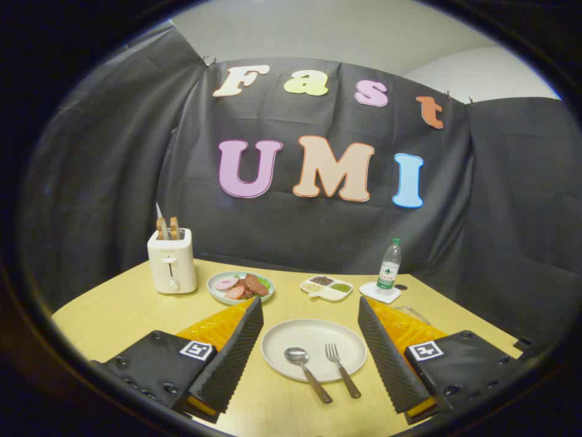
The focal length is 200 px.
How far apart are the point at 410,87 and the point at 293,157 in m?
0.893

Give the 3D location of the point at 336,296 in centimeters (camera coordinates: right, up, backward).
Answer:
(13.2, -27.2, -55.0)

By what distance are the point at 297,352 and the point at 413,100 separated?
4.427ft

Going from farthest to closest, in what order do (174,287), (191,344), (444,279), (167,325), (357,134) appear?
(444,279) > (357,134) > (174,287) > (167,325) > (191,344)

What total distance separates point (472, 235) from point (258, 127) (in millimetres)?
1356

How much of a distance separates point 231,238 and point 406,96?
4.130 ft

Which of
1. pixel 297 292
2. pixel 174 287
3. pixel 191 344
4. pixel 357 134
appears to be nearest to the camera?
pixel 191 344

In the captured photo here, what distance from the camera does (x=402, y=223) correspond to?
0.908 m

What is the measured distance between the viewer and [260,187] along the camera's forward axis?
832 millimetres

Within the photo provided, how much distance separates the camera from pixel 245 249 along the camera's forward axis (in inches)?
34.56

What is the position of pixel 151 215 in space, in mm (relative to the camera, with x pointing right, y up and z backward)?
(-664, 23, -768)

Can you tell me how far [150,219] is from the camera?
2.519 ft

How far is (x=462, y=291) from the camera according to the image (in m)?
0.805

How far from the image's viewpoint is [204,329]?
0.082 m

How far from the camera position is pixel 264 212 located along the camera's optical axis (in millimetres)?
855

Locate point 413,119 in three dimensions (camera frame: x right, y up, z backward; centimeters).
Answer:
(63.7, 63.6, -79.9)

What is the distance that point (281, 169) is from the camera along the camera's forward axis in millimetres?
826

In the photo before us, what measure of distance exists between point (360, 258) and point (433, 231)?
467 millimetres

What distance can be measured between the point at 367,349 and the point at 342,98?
1.076 m

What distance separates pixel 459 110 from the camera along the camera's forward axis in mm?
761

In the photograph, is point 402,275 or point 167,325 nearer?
point 167,325

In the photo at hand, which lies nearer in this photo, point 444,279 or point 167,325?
point 167,325
